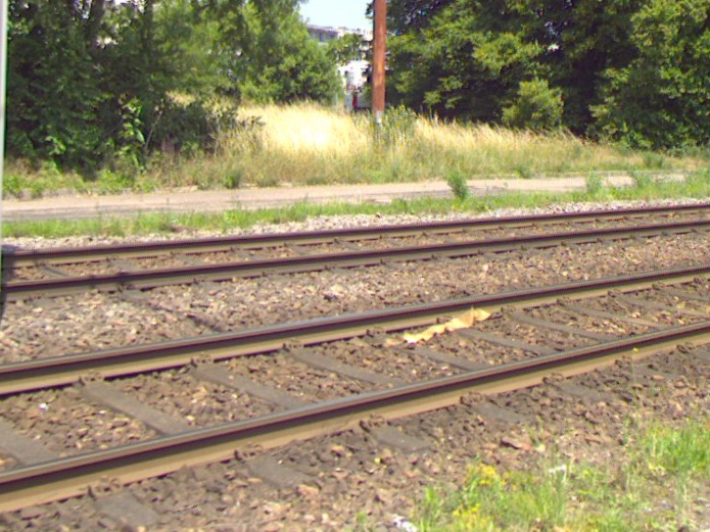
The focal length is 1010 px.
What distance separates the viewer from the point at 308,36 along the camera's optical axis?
231ft

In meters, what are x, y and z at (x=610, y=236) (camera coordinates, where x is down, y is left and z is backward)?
(-0.35, -3.03, -12.29)

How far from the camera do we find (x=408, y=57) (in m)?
42.9

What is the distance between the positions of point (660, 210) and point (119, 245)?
9.32 meters

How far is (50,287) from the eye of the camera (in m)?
7.65

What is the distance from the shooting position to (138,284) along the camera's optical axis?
26.4 ft

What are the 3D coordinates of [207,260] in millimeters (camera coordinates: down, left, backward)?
(-46, 1242, -8552)

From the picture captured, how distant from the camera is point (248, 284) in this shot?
8.18 metres

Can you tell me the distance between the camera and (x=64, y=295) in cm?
758

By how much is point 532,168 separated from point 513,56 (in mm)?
10040

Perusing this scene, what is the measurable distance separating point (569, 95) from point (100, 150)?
21.3 meters

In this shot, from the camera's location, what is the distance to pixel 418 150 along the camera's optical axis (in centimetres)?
2418

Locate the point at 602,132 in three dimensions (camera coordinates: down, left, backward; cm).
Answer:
(-446, -849, -3501)

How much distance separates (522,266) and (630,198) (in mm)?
8076

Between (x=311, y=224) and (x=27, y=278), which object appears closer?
(x=27, y=278)

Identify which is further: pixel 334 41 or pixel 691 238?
pixel 334 41

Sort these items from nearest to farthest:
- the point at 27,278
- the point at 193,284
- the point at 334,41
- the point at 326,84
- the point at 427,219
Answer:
the point at 27,278
the point at 193,284
the point at 427,219
the point at 334,41
the point at 326,84

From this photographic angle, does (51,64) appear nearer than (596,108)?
Yes

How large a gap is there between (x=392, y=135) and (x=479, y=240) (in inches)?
545

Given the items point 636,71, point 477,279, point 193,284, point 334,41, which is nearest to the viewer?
point 193,284

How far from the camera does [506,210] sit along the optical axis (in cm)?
1494

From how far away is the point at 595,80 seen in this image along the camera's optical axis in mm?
38408

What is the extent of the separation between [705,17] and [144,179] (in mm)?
22584
